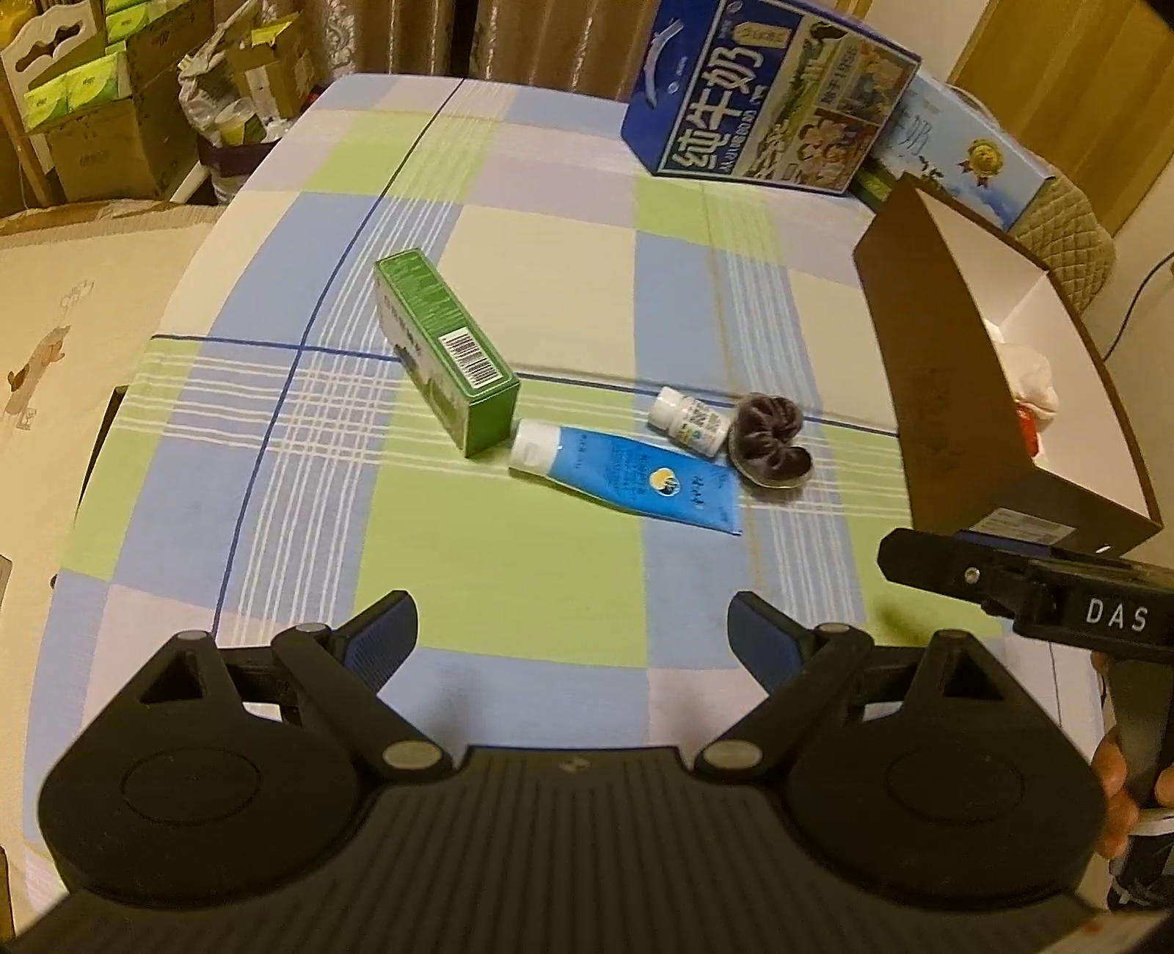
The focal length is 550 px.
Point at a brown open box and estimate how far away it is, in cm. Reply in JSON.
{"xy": [947, 412], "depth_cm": 32.7}
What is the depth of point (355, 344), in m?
0.327
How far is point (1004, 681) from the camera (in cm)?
6.4
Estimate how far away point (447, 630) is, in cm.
25.5
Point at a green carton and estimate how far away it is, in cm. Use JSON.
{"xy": [442, 358], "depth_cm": 26.7}
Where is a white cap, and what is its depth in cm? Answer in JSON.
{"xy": [535, 448], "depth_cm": 28.7}
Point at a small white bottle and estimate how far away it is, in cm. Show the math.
Position in the image: (688, 420)
Endpoints: (652, 405), (725, 441)
Size in the image = √((725 − 652)² + (441 − 405)²) = 81 px
True size ≈ 4.9 cm
Distance from the camera = focal length × true size / size in the image = 550 × 4.9 / 81 = 33.3 cm
